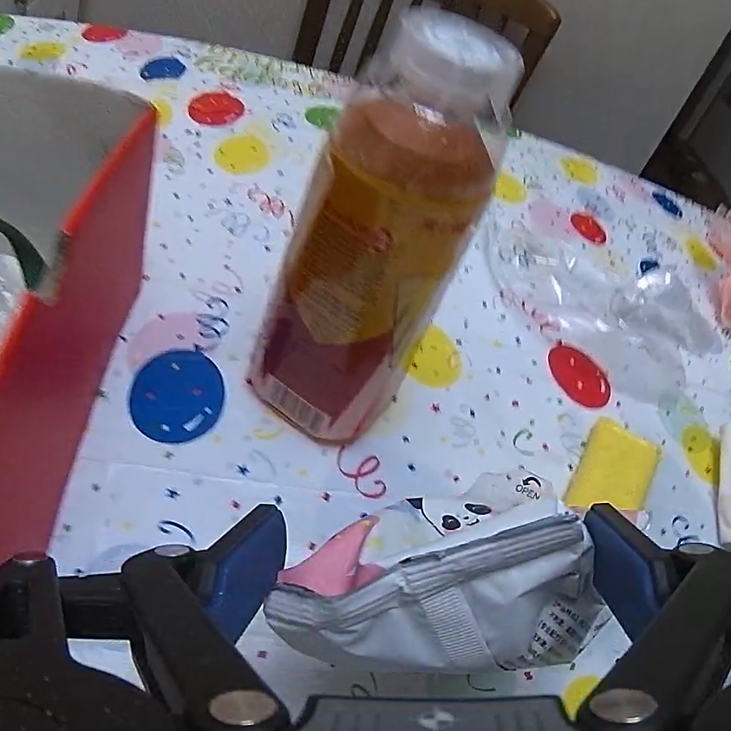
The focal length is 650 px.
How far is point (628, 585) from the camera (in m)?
0.11
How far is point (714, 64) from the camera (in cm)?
268.1
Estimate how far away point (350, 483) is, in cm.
28.2
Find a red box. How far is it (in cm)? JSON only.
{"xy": [34, 374], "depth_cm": 16.9}
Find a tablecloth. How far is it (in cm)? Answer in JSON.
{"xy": [233, 477], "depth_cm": 26.3}
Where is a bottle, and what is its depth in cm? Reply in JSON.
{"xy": [384, 251], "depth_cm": 21.6}
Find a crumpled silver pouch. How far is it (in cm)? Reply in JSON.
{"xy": [440, 599], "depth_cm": 12.1}
